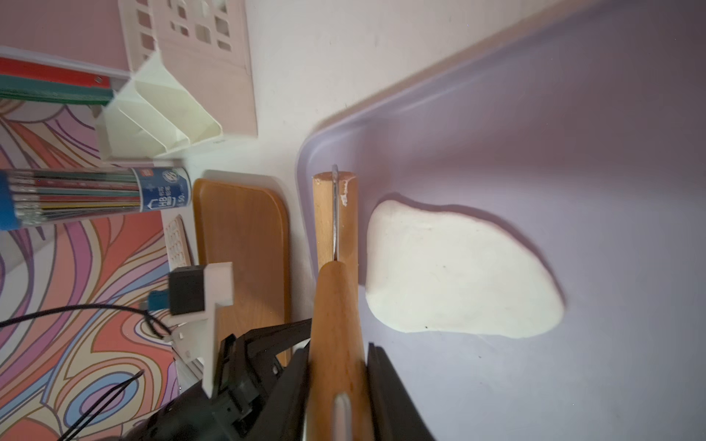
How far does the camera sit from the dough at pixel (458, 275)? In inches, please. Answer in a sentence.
From the viewpoint of this photo, the dough at pixel (458, 275) is 6.8in away.
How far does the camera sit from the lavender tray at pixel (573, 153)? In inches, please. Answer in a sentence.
From the viewpoint of this photo, the lavender tray at pixel (573, 153) is 5.0in away.
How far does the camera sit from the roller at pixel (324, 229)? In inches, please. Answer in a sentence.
From the viewpoint of this photo, the roller at pixel (324, 229) is 6.2in away.
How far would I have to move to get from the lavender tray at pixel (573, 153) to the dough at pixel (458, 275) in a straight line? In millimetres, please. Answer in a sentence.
The vector from the lavender tray at pixel (573, 153) to the dough at pixel (458, 275) has a length of 90mm.
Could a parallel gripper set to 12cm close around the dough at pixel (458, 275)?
yep
